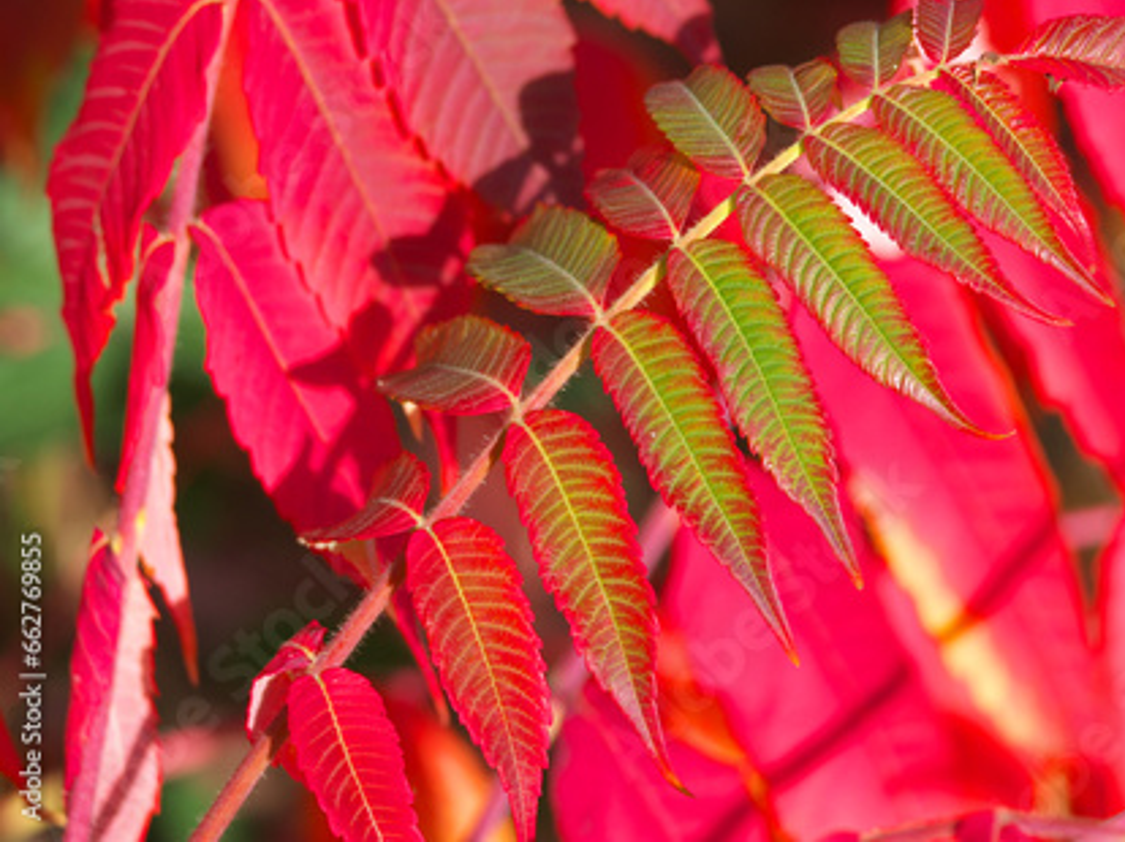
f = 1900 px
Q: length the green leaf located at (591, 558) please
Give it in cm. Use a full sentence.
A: At its longest, the green leaf located at (591, 558) measures roughly 5.2 centimetres.
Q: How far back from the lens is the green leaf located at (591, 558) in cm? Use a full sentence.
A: In camera coordinates, the green leaf located at (591, 558) has a depth of 24.8 centimetres.
